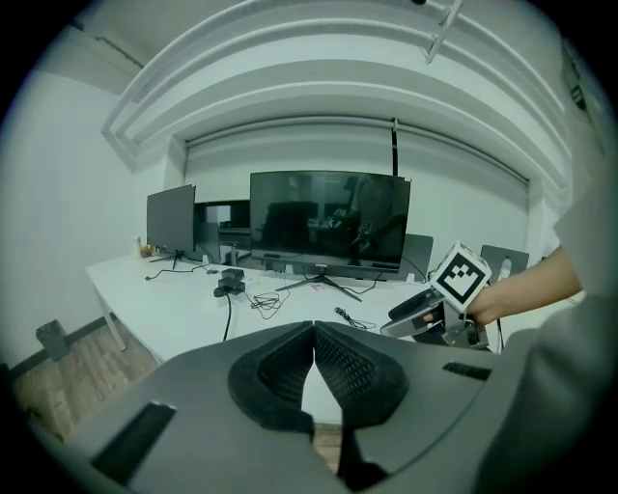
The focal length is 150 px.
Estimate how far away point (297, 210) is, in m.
0.54
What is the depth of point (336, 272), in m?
0.72
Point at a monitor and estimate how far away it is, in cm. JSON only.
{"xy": [310, 218], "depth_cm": 53.9}
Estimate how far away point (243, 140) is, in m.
0.94
